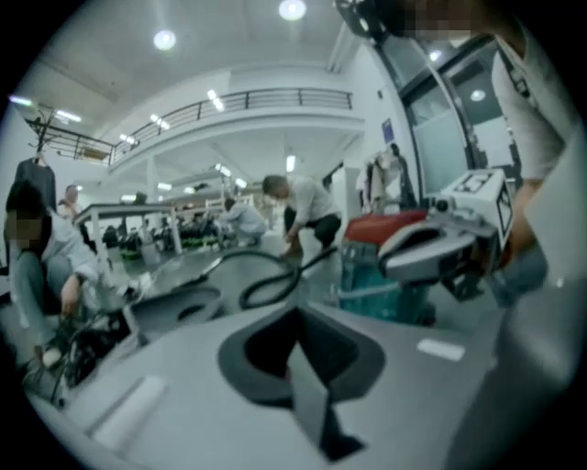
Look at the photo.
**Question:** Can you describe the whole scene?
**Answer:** This is a wide, round fisheye view of a bright indoor hall with a railed upper level and ceiling lights. Several people are crouching or bending near the floor, and someone close by on the right is next to a handheld device with a black and white marker pattern. A grey surface with a dark opening fills the front, with a teal and red container and a dark cable beyond it.

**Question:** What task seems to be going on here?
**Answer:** People seem to be handling equipment down near the floor, though the exact task isn't clear.

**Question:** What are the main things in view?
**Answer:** People, hanging clothes, a railed balcony, ceiling lights, a dark cable, a teal and red container, handheld device

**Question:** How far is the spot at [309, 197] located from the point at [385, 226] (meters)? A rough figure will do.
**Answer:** 0.9

